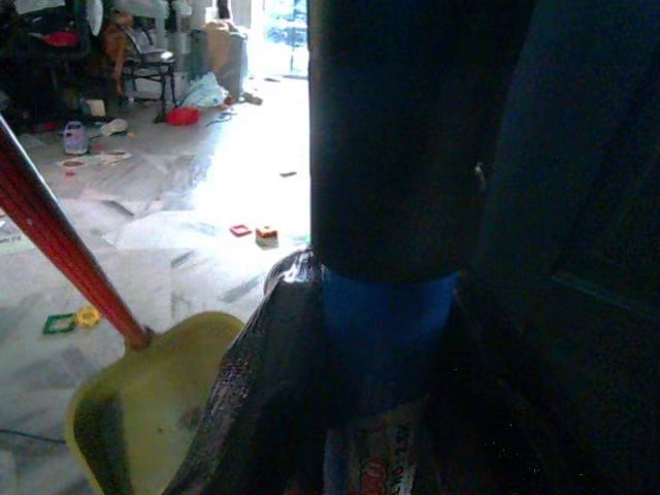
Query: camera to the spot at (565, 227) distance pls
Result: Approx. 18.9 inches
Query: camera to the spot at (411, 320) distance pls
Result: Approx. 2.4 inches
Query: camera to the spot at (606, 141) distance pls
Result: Approx. 16.7 inches
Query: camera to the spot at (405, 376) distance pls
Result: Approx. 2.7 inches
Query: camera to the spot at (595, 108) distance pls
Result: Approx. 16.6 inches
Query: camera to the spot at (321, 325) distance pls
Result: Approx. 2.6 inches
